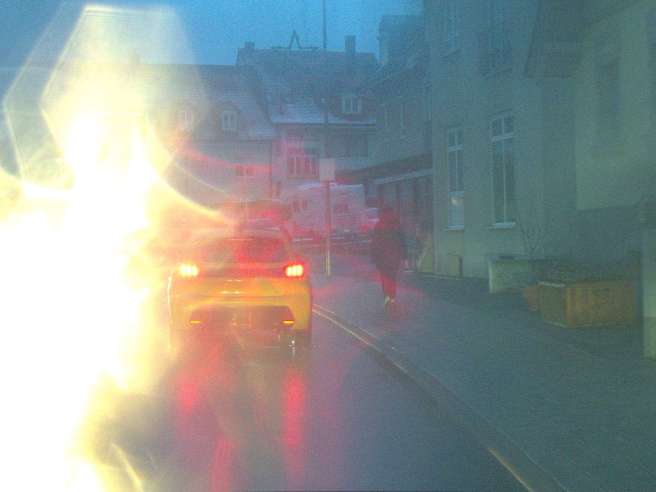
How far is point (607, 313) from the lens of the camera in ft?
57.5

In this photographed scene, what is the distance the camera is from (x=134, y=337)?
15708 mm

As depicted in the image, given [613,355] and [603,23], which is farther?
[603,23]

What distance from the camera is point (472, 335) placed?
1742cm

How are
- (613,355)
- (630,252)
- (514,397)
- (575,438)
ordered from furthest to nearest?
(630,252) → (613,355) → (514,397) → (575,438)

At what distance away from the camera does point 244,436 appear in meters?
15.8

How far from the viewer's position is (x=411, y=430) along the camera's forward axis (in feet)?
33.3

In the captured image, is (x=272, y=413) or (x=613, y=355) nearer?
(x=613, y=355)

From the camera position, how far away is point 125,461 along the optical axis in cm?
875

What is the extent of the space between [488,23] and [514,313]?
12.5m

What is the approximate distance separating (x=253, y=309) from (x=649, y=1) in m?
6.92

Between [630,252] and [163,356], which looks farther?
[630,252]

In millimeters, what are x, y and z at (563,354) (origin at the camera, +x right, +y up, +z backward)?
(2481, -1140, -14765)

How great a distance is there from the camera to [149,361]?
1554 centimetres

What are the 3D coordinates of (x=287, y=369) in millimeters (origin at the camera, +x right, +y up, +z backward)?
(-460, -1375, -15820)

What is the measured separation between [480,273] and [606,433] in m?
23.0

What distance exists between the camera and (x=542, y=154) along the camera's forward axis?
93.4ft

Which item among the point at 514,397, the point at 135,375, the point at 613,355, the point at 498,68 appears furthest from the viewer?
the point at 498,68

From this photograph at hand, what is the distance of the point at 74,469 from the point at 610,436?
3.57 meters

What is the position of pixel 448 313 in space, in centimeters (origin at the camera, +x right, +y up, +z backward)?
(187, -104, -2183)

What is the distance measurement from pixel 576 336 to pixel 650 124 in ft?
10.8

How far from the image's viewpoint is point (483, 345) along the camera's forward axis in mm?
16248

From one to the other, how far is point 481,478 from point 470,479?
19 cm
